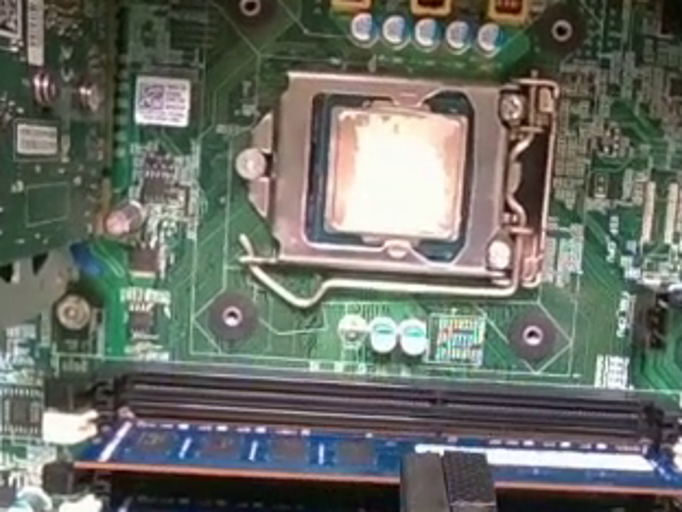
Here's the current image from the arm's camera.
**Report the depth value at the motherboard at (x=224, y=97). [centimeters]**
21.0 centimeters

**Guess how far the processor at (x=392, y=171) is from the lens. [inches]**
8.1 inches

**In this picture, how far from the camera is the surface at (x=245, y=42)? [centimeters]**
20.8 centimeters

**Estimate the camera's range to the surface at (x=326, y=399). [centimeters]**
21.2 centimeters

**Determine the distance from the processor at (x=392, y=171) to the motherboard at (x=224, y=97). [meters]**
0.044 meters

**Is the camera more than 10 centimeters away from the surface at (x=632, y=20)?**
Yep

